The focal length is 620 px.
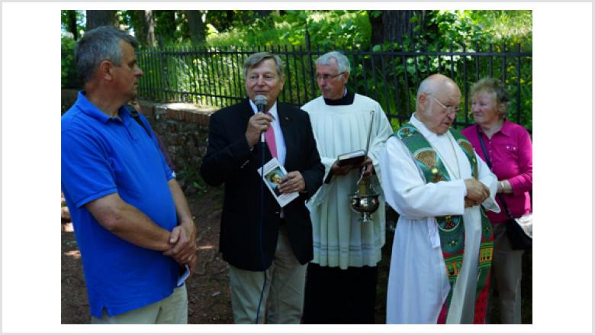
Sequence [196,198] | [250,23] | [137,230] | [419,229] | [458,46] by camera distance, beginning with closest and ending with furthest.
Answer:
[137,230] < [419,229] < [458,46] < [196,198] < [250,23]

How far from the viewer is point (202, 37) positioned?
655 inches

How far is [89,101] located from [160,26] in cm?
1820

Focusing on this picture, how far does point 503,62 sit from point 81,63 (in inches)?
139

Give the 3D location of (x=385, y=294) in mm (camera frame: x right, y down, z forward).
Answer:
(806, 1158, 5691)

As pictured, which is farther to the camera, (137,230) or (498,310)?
(498,310)

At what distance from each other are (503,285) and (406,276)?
1.02 metres

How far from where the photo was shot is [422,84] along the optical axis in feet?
12.2

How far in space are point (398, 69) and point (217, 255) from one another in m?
2.84

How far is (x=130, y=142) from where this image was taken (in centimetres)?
301

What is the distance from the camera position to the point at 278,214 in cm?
404

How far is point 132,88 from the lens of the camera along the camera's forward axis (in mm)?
3062

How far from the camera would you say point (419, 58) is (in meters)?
6.28

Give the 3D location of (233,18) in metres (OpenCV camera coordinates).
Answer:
(-2.11, -4.86, 20.33)

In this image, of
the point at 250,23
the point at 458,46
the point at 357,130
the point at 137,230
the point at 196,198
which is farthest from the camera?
the point at 250,23

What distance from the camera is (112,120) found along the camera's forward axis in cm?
296

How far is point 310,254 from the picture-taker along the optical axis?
13.6 feet

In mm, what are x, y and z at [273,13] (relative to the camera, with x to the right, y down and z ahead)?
(-562, -3605, 14562)

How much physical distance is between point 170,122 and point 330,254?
5442mm

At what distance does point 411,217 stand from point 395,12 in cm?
459

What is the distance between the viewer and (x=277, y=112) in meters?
4.19

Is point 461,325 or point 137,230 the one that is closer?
point 137,230

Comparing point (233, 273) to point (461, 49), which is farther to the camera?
point (461, 49)
